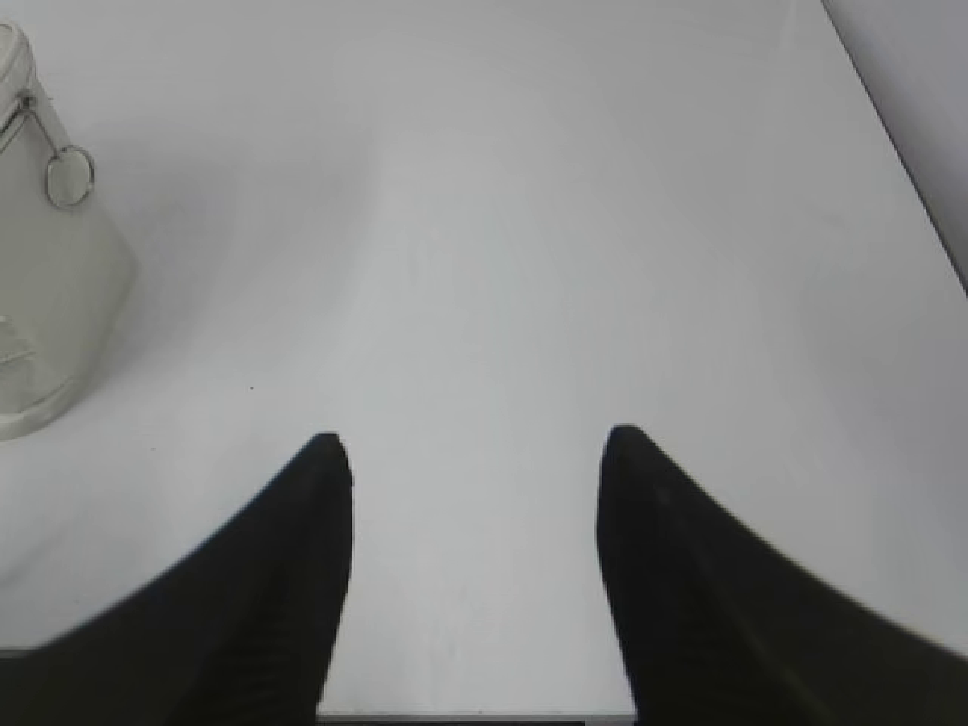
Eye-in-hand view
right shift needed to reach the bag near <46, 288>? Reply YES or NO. NO
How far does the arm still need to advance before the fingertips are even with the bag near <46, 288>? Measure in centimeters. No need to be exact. 24
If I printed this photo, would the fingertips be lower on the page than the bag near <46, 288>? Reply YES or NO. YES
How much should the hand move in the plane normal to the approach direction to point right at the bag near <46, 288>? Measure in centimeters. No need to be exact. left by 20, down by 5
